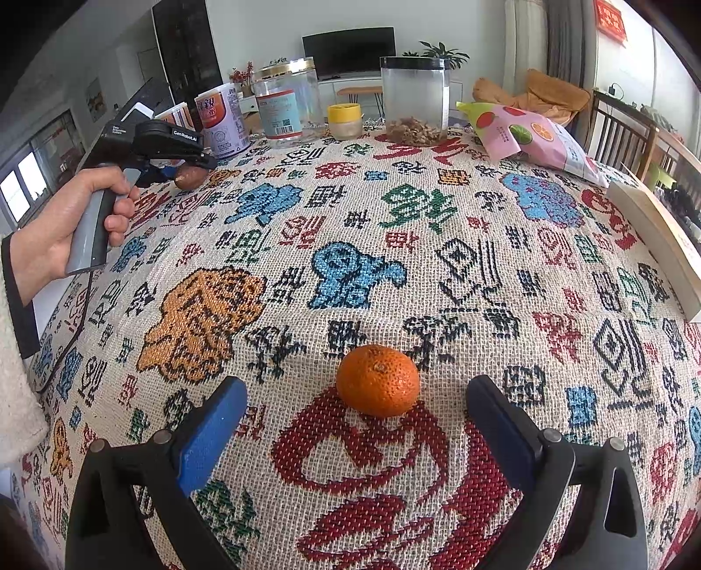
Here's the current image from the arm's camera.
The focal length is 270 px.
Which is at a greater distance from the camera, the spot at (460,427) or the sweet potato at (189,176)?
The sweet potato at (189,176)

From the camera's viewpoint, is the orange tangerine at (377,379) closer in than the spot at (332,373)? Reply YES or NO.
YES

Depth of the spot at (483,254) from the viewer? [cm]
About 15.7 cm

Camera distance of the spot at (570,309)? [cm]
About 12.5 cm

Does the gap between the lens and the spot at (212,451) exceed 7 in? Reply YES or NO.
NO

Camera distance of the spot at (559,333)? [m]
About 0.117 m

